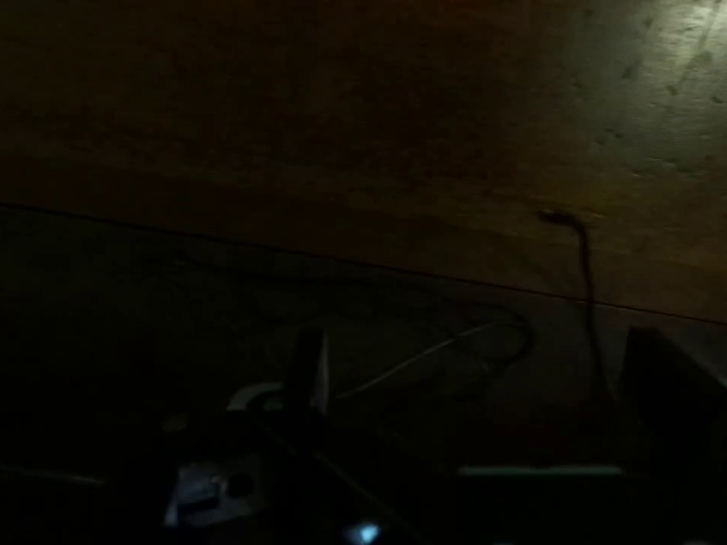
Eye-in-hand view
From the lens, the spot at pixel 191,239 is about 15.8 inches away.
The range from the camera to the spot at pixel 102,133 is 15.0 inches.
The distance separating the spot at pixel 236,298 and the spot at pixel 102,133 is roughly 5.7 inches.
